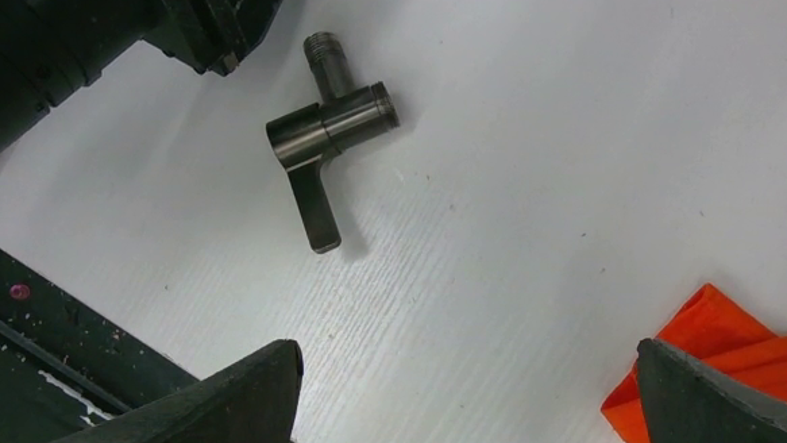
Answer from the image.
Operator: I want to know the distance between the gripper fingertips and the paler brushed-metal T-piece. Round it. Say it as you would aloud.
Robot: nineteen centimetres
